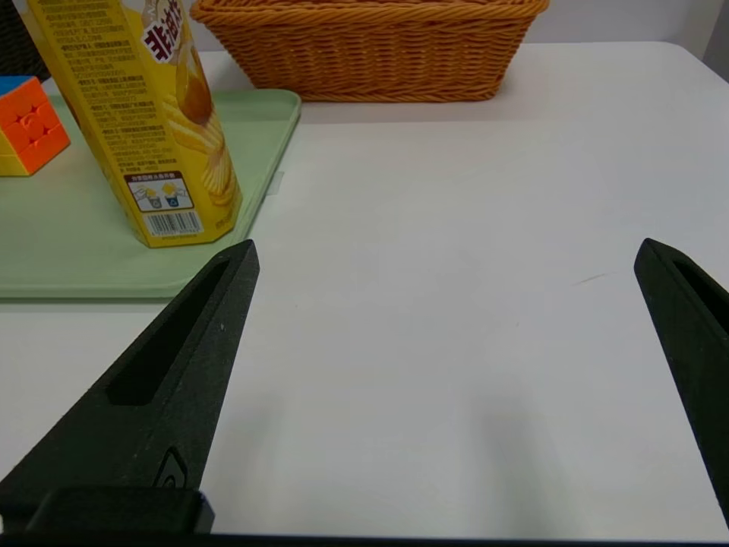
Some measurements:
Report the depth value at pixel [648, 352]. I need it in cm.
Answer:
About 21.9 centimetres
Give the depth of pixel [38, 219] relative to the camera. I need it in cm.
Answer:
About 34.3 centimetres
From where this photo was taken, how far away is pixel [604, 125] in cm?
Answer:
About 39.3 centimetres
